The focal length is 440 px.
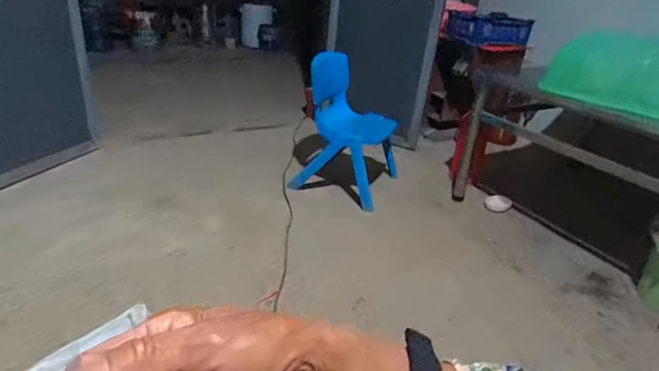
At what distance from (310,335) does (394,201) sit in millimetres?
1869

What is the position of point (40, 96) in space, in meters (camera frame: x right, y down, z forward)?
(-1.102, -0.340, 1.670)

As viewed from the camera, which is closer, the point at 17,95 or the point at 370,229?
the point at 17,95

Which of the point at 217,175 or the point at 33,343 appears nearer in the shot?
the point at 33,343

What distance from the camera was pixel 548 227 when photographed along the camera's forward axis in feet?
5.874

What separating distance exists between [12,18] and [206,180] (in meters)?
1.022

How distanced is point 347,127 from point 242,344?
175.2cm

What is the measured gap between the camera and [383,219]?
6.737 ft

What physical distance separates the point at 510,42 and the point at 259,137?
1460mm

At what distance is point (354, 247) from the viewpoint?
1.970 meters

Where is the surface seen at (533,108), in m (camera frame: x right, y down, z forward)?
(1.073, -0.407, 2.311)

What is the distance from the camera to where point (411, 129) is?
96.60 inches

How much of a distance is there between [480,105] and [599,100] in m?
0.498

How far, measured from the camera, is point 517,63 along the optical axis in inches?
97.27

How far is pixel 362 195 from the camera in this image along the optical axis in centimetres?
180.0

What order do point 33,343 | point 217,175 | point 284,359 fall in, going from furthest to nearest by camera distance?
point 217,175 > point 33,343 > point 284,359

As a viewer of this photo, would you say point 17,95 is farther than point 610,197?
Yes

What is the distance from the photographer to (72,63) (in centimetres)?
181.3

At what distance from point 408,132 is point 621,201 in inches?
48.00

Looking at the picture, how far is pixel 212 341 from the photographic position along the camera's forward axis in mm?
212

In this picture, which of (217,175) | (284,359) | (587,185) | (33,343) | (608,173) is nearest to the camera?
(284,359)

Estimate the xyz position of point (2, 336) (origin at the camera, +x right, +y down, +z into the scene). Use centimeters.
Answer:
(-79.6, 36.8, 106.8)

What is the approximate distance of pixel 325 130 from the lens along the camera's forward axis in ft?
6.178
